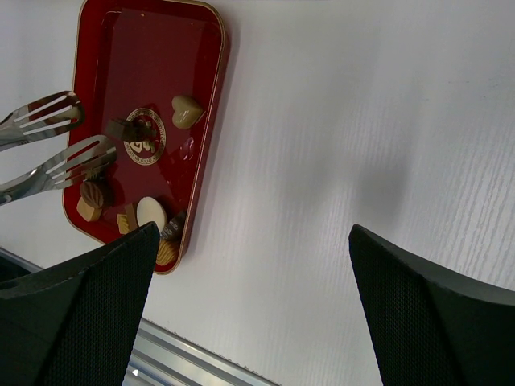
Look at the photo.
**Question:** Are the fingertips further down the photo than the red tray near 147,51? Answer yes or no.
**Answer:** yes

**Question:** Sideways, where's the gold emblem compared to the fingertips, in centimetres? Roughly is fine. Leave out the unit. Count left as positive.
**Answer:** +11

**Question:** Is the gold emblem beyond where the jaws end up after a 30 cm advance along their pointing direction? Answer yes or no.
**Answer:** no

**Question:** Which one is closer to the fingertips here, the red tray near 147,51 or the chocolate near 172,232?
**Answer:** chocolate

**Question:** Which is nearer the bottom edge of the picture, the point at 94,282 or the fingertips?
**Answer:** the point at 94,282

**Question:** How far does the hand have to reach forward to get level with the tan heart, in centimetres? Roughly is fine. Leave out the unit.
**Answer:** 15

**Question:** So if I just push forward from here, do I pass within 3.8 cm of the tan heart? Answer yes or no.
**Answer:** no

